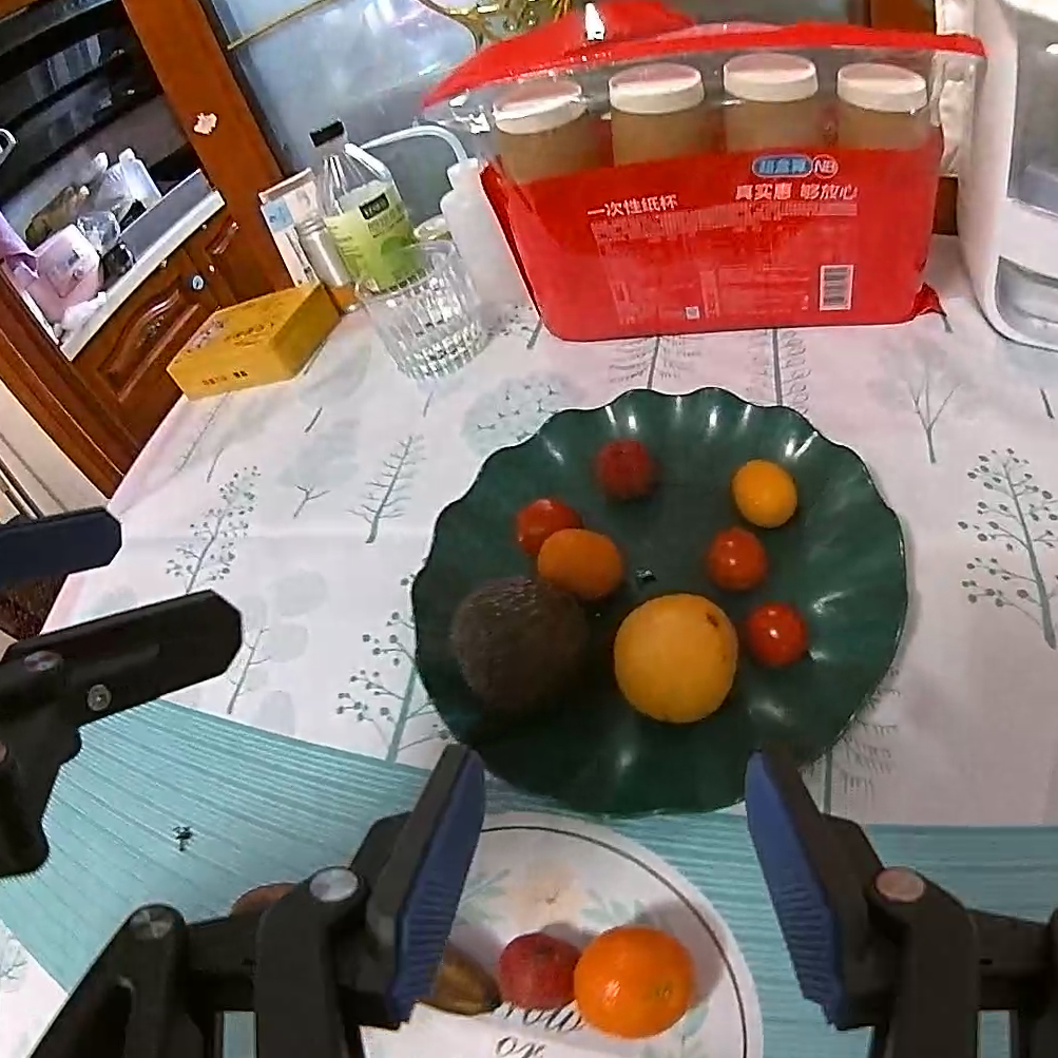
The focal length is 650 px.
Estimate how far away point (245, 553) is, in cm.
41.0
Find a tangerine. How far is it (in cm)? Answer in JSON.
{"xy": [634, 982], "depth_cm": 19.5}
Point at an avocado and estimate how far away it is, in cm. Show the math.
Pixel: (520, 645)
Opposite edges: (457, 668), (587, 617)
Size in the image = sqrt((587 - 457)^2 + (668 - 617)^2) = 140 px
Physical size ≈ 6.0 cm
Depth = focal length * physical size / size in the image = 650 * 6.0 / 140 = 27.9 cm
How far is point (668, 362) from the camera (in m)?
0.423
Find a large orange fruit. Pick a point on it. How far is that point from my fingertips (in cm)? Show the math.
Where the fingertips would meet: pixel (620, 769), depth ≈ 12.9 cm
Large orange fruit: pixel (676, 658), depth ≈ 25.0 cm
Ahead = object depth - fingertip depth = 25.0 - 12.9 = 12.1 cm
Right of the fingertips ≈ 2.3 cm
Down from the fingertips ≈ -1.0 cm
Straight-line distance = sqrt(ahead^2 + right^2 + down^2) = sqrt(12.1^2 + 2.3^2 + (-1.0)^2) = 12.4 cm
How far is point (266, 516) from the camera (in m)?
0.426
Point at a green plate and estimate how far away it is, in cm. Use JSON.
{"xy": [866, 542], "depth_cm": 29.3}
